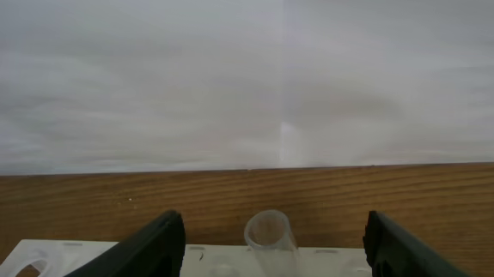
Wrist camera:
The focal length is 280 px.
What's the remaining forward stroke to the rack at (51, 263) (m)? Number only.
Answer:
0.014
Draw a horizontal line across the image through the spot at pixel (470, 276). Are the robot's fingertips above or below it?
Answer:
above
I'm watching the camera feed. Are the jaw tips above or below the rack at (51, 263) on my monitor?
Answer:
above
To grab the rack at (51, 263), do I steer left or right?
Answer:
left
